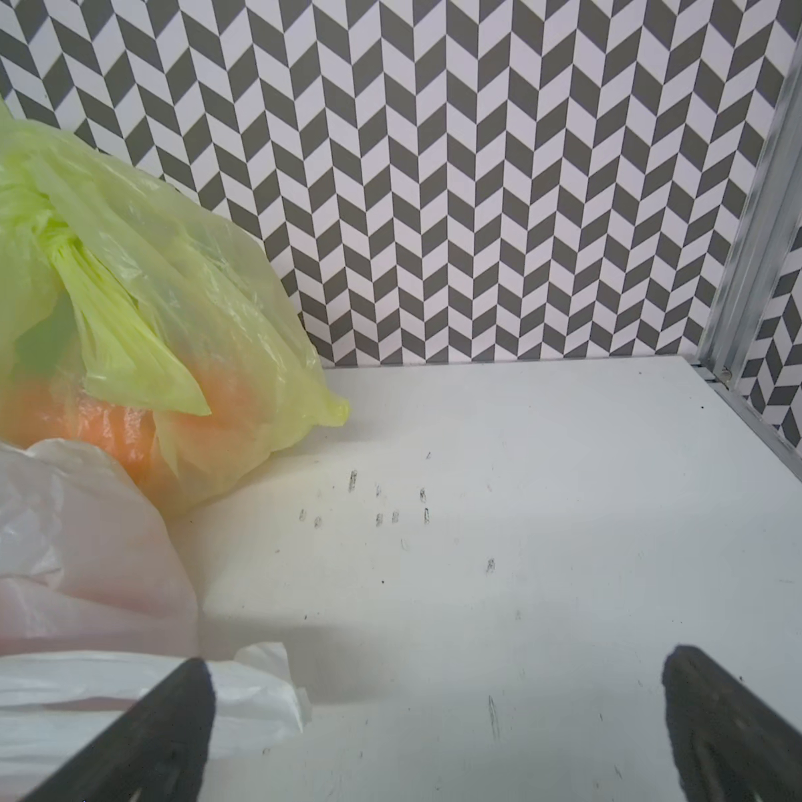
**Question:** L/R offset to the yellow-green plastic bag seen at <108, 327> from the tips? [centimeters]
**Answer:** 14.7cm to the left

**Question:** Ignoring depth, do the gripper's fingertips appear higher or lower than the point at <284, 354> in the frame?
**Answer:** Lower

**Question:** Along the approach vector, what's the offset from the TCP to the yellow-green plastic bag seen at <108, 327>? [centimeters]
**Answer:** Roughly 14.7cm

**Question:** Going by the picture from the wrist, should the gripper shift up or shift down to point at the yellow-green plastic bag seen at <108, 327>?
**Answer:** Up

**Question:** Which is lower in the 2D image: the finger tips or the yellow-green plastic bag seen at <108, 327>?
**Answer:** The finger tips

